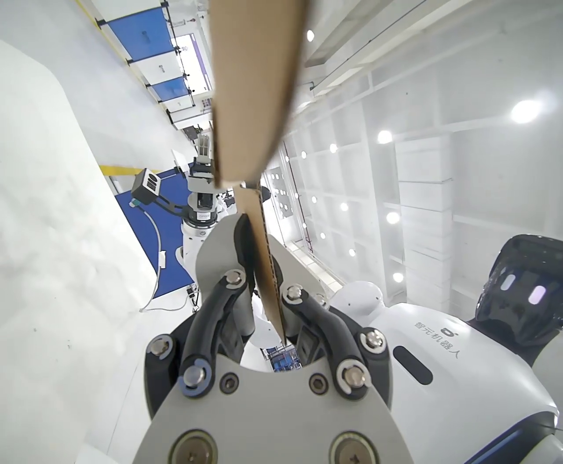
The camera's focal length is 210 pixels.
What's the range from the camera to the surface at (x=276, y=208)? Answer in centimeters.
739.5 centimeters.

how much deeper in the frame is the surface at (x=272, y=215) than the surface at (x=339, y=344)
Answer in centimeters.
730.2 centimeters.

Kindly provide the distance between the surface at (x=339, y=344) and the surface at (x=56, y=246). Answer in centimeters.
44.1 centimeters.

distance from camera to the surface at (x=116, y=107)? Answer in centimeters.
263.2 centimeters.

From where this photo was taken, how far away is the surface at (x=421, y=431)? Answer in centimeters.
24.9 centimeters.

Is it the surface at (x=356, y=332) or the surface at (x=56, y=246) that's closer to the camera?
The surface at (x=356, y=332).

What's the spatial distance between the surface at (x=356, y=332) and the surface at (x=421, y=431)? Answer in centimeters.
31.8 centimeters.

